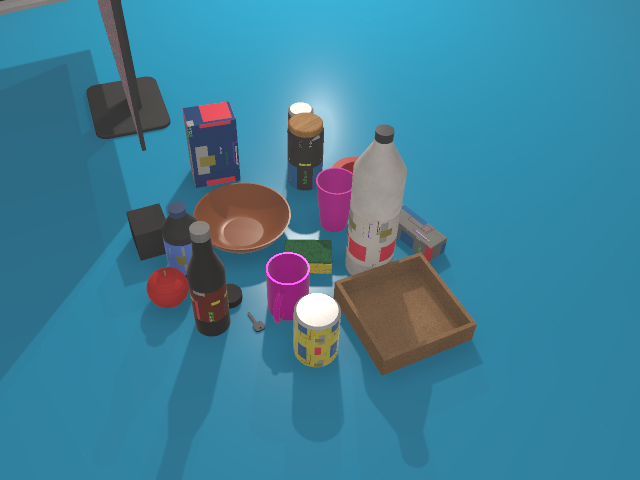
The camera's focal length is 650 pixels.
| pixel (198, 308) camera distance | 1.1 m |
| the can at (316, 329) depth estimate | 1.0 m |
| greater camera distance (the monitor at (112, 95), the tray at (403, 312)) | the monitor |
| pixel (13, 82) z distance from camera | 1.6 m |
